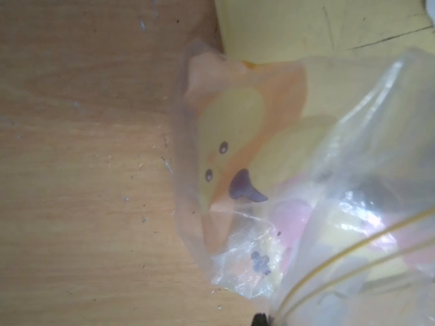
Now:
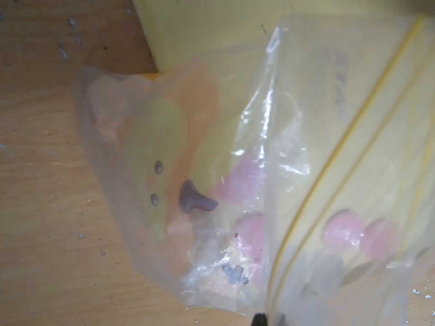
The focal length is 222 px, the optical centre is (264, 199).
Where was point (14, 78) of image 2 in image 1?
[98, 43]
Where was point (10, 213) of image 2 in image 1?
[72, 168]
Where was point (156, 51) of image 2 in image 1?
[221, 26]
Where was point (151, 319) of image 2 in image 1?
[177, 296]
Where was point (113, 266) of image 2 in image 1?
[150, 235]
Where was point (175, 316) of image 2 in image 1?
[200, 298]
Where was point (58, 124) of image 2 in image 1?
[126, 88]
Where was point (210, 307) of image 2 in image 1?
[235, 295]
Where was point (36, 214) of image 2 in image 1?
[92, 172]
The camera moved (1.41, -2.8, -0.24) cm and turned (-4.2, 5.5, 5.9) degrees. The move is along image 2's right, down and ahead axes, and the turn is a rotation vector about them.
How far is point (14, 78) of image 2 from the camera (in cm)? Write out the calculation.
Same point in image 1: (98, 43)
Lens distortion: small, but non-square pixels can throw off triangulation
Depth by eye ≈ 13.3 cm
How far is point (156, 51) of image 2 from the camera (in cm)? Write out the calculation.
Same point in image 1: (221, 26)
Lens distortion: small, but non-square pixels can throw off triangulation
Depth by eye ≈ 14.0 cm
